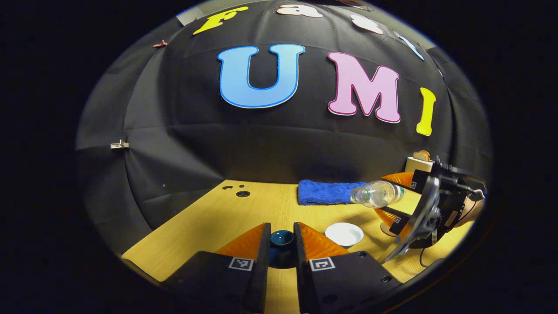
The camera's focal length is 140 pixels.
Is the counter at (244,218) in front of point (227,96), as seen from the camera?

Yes

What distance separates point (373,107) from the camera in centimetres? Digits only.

41.1

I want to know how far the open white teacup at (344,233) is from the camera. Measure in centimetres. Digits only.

22.6

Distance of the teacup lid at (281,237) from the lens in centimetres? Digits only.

11.9

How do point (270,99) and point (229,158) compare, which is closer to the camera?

point (270,99)

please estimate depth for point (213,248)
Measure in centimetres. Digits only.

20.7

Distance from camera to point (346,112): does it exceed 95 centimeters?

No

